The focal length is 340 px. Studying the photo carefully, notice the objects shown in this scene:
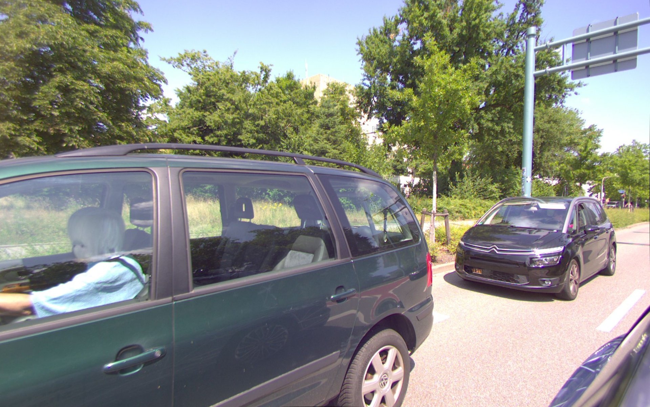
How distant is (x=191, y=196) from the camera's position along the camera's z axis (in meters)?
1.68

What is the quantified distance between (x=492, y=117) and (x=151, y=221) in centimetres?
2477

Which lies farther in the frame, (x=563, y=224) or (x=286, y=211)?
(x=563, y=224)

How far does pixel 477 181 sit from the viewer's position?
2412 centimetres

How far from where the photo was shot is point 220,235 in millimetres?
3176

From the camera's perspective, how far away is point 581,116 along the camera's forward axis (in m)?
44.3

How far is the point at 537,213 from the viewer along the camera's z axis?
775cm

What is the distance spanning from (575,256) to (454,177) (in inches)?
862

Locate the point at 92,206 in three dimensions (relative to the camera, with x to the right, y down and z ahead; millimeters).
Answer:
(-1043, 27, 1535)

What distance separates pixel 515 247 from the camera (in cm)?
528

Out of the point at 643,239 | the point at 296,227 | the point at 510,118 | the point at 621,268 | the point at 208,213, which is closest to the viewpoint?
the point at 208,213

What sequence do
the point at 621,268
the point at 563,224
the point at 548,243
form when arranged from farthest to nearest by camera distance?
the point at 621,268 > the point at 563,224 > the point at 548,243

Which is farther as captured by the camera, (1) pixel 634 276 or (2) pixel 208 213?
(1) pixel 634 276

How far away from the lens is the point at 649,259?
28.8 ft

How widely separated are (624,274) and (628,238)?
31.2 feet

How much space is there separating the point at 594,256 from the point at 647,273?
271 cm

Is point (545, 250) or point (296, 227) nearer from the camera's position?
point (296, 227)

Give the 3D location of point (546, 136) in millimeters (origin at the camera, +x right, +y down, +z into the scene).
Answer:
(21405, -5745, 31850)

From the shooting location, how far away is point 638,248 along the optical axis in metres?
11.1

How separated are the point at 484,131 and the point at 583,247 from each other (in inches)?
947

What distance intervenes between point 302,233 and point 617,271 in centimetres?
726

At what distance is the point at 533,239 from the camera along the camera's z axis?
5.23 metres

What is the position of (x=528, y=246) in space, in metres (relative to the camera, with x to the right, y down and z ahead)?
(3.19, 0.69, 5.15)
